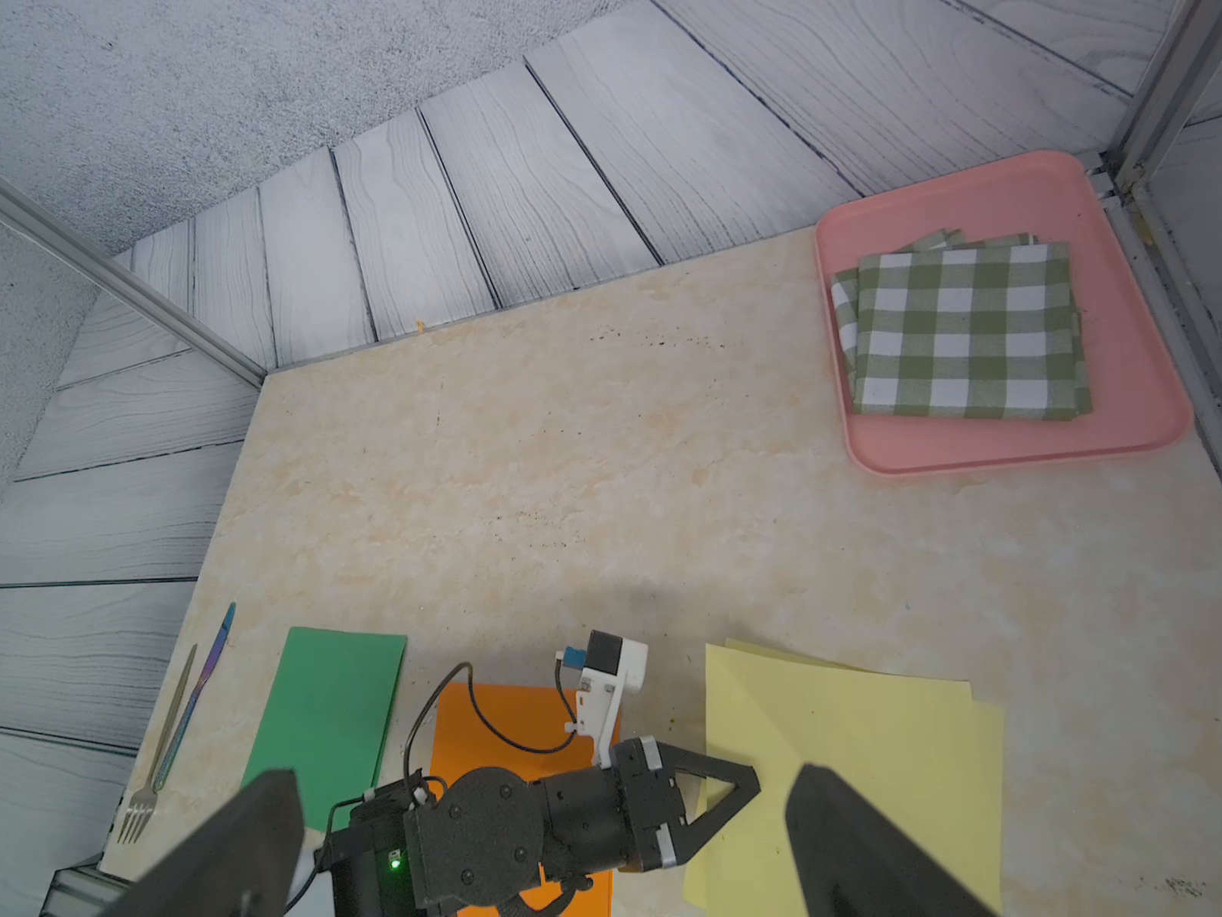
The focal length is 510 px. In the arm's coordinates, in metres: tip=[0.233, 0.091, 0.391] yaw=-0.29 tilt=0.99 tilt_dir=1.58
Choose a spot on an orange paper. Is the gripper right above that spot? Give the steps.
Orange paper: at (525, 711)
Going straight down, the gripper lands at: (743, 766)
Offset right in the picture ~ -0.193 m
Offset up in the picture ~ 0.041 m
Picture right, in the arm's axes = (cos(yaw), sin(yaw)) = (cos(-0.29), sin(-0.29)) = (0.958, -0.286)
Picture up, in the arm's axes = (-sin(yaw), cos(yaw)) = (0.286, 0.958)
Move = offset right * picture right + offset up * picture up = -0.193 * (0.958, -0.286) + 0.041 * (0.286, 0.958) = (-0.173, 0.094) m
New position = tip + move = (0.233, 0.091) + (-0.173, 0.094) = (0.060, 0.185) m
Length of the move = sqrt((-0.173)**2 + 0.094**2) = 0.197 m
Lined up (within 0.02 m)? 0.197 >= 0.02, so no
